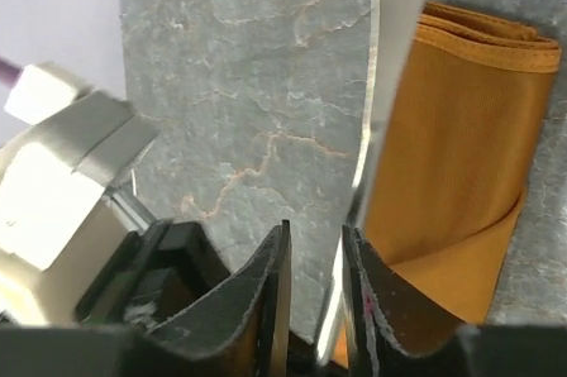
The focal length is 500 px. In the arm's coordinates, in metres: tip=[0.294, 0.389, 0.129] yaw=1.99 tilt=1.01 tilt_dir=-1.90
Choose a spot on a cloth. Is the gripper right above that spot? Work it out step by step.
Cloth: pixel (447, 199)
Where the gripper would land: (490, 178)
Error right in the image ≈ -0.022 m
Error up in the image ≈ -0.015 m
Image right, in the arm's axes = (cos(yaw), sin(yaw)) = (cos(1.99), sin(1.99)) = (-0.407, 0.913)
Image up, in the arm's axes = (-sin(yaw), cos(yaw)) = (-0.913, -0.407)
Move = error right · image right + error up · image up = -0.022 · (-0.407, 0.913) + (-0.015) · (-0.913, -0.407) = (0.023, -0.014) m
Goal = tip + move = (0.294, 0.389) + (0.023, -0.014) = (0.317, 0.375) m
Length of the move = √(0.023² + (-0.014)²) = 0.027 m
Lined up (within 0.02 m)? 0.027 ≥ 0.02, so no
